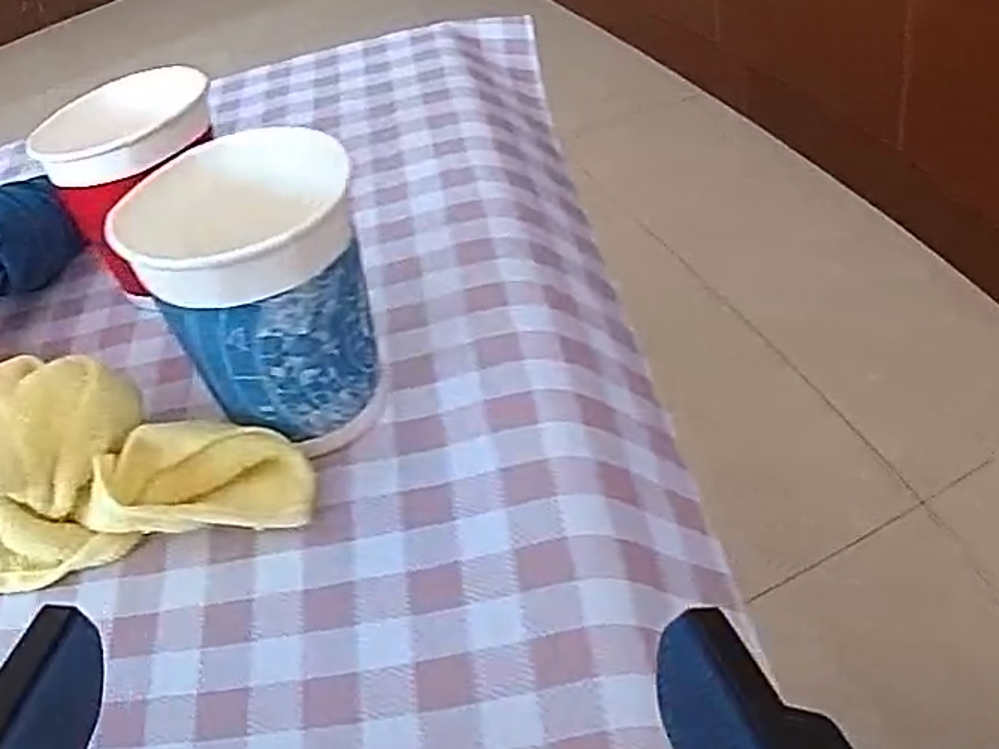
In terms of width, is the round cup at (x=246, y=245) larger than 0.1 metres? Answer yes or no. no
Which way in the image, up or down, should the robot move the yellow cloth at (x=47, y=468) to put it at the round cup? up
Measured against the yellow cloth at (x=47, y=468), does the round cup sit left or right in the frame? right
